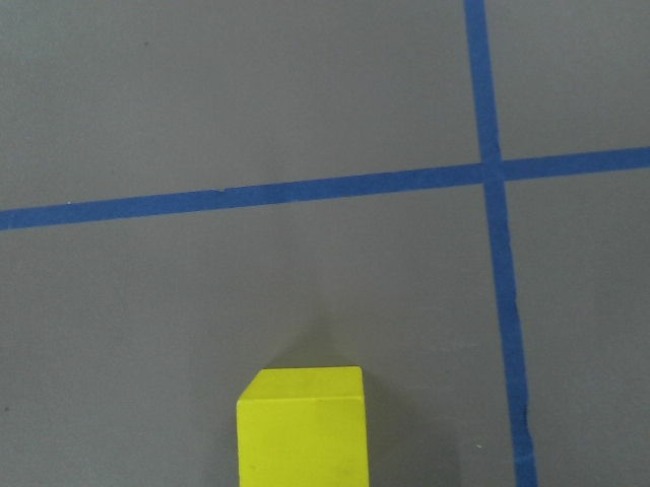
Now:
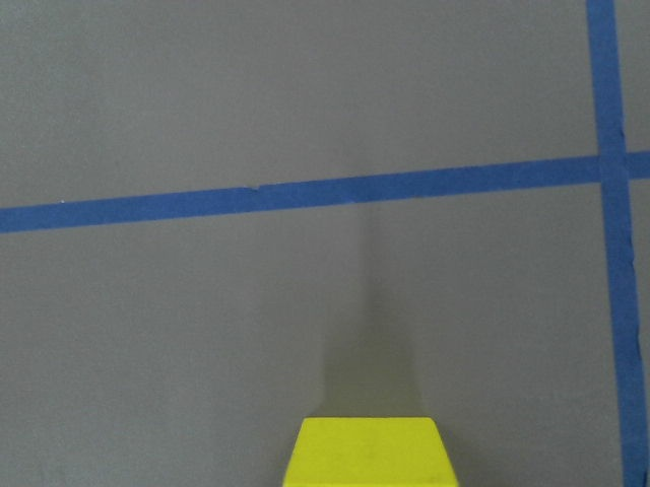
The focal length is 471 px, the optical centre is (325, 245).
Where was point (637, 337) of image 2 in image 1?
[514, 300]
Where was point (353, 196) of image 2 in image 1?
[297, 196]
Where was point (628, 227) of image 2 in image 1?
[505, 217]
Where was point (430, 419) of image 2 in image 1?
[358, 367]
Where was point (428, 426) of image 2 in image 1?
[355, 370]
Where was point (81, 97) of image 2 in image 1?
[84, 121]
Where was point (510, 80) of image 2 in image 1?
[414, 107]
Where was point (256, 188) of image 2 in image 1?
[222, 190]
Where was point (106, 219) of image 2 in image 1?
[103, 216]
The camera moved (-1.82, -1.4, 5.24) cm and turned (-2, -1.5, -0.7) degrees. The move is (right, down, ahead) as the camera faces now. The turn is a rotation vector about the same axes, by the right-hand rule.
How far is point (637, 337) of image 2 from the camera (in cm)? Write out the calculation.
Match in image 1: (514, 300)
Lens distortion: small
Without the rotation = (514, 300) rotated by (2, 1.5, 0.7) degrees = (527, 286)
Shift in x = 527 - 637 = -110 px
Pixels from centre = 527 - 325 = 202 px
Depth = (focal length · move right - pixels from centre · move ahead) / shift = (471 · (-1.82) - 202 · 5.24) / (-110) = (-857.22 - 1058.48) / (-110) = -1915.7 / (-110) = 17.4 cm
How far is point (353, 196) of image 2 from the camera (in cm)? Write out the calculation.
Match in image 1: (297, 196)
Lens distortion: small
Without the rotation = (297, 196) rotated by (2, 1.5, 0.7) degrees = (310, 179)
Shift in x = 310 - 353 = -43 px
Pixels from centre = 310 - 325 = -15 px
Depth = (focal length · move right - pixels from centre · move ahead) / shift = (471 · (-1.82) - (-15) · 5.24) / (-43) = (-857.22 - (-78.6)) / (-43) = -778.62 / (-43) = 18.1 cm
